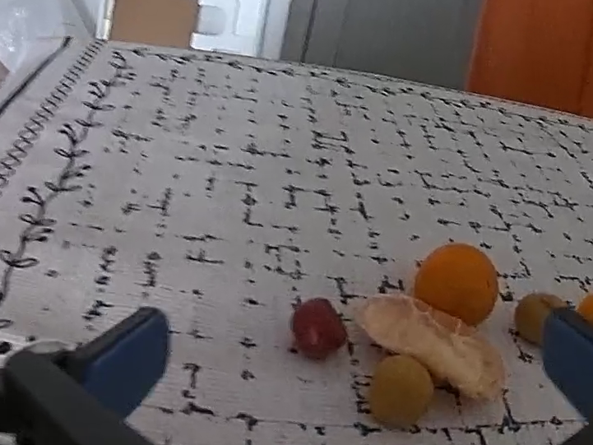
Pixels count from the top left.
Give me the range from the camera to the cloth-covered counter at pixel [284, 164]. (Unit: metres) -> 0.382 metres or so.
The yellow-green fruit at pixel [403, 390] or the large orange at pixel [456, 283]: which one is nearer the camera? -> The yellow-green fruit is closer.
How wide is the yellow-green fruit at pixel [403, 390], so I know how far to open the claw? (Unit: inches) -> It's about 1.0 inches across.
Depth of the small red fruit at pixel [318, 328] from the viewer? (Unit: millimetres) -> Depth: 245 millimetres.
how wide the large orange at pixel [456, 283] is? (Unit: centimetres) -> The large orange at pixel [456, 283]: about 4.1 centimetres.
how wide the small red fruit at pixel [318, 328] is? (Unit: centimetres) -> Just about 2.3 centimetres.
